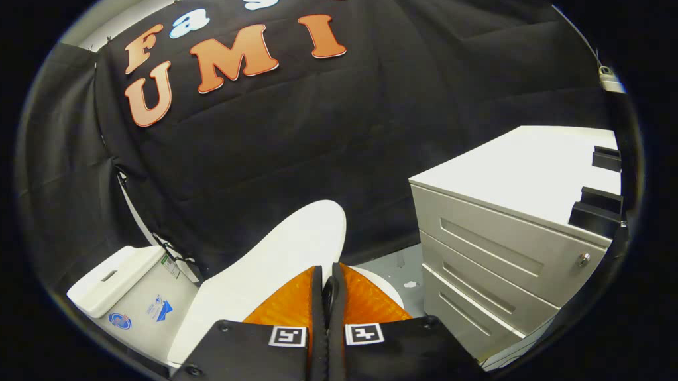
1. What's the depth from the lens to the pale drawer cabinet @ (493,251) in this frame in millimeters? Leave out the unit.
217
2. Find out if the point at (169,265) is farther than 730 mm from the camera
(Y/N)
N
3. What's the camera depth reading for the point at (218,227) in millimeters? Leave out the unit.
1058
